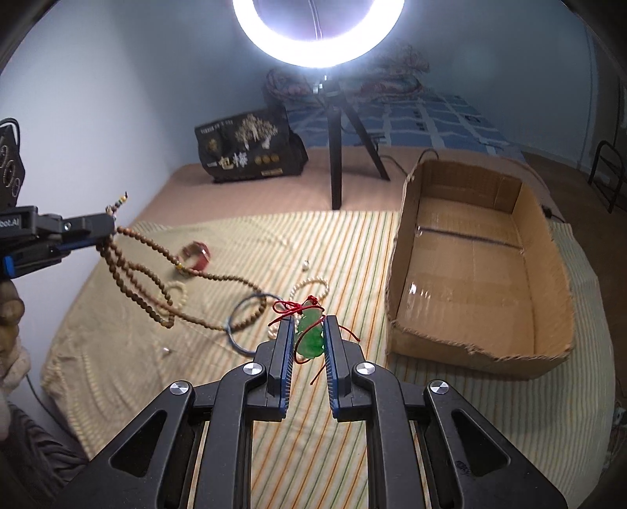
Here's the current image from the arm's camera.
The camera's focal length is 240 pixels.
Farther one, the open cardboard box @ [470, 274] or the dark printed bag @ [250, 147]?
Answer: the dark printed bag
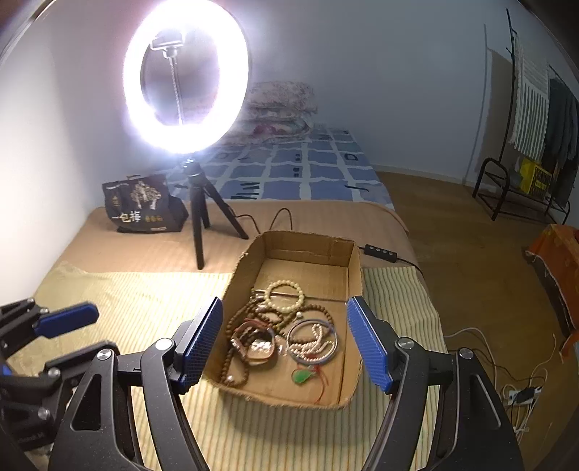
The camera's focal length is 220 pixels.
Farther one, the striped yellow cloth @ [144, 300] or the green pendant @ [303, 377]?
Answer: the striped yellow cloth
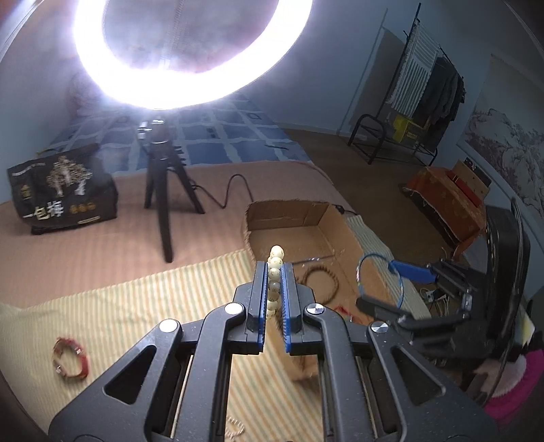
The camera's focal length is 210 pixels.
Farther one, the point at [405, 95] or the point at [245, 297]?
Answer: the point at [405, 95]
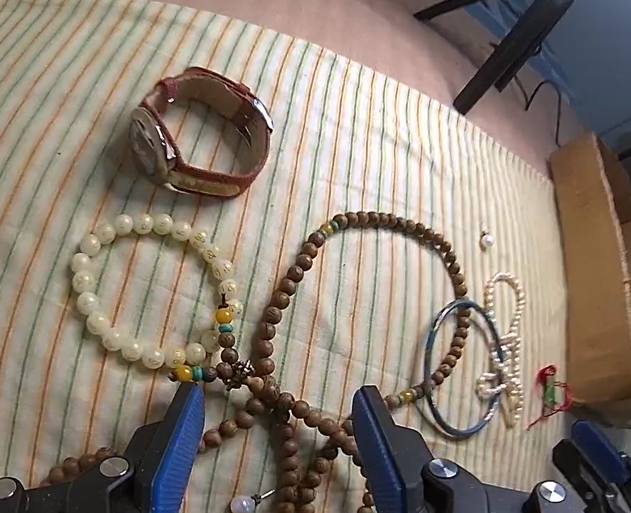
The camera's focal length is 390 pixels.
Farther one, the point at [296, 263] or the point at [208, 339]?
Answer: the point at [296, 263]
